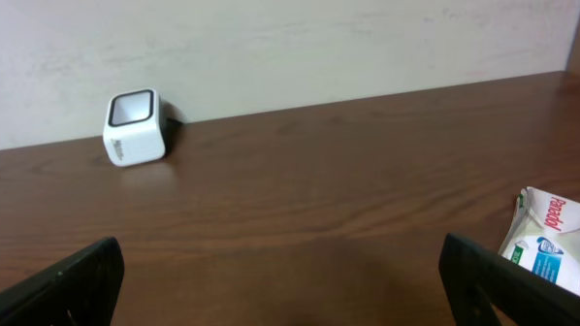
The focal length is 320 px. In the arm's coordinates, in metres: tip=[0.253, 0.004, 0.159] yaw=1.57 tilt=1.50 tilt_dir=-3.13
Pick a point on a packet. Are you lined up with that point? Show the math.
Packet: pixel (546, 242)
Where the gripper would land if lowered vertically: below the image
Offset right in the image: about 0.194 m
Offset up in the image: about 0.118 m
Image right, in the arm's axes = (cos(yaw), sin(yaw)) = (cos(1.57), sin(1.57)) = (0.001, 1.000)
Image up, in the arm's axes = (-sin(yaw), cos(yaw)) = (-1.000, 0.001)
Move = offset right * image right + offset up * image up = 0.194 * (0.001, 1.000) + 0.118 * (-1.000, 0.001) = (-0.118, 0.194) m
New position = tip + move = (0.253, 0.004) + (-0.118, 0.194) = (0.135, 0.198) m
Distance to move = sqrt((-0.118)^2 + 0.194^2) = 0.227 m
Lined up (within 0.02 m)? 0.227 >= 0.02, so no
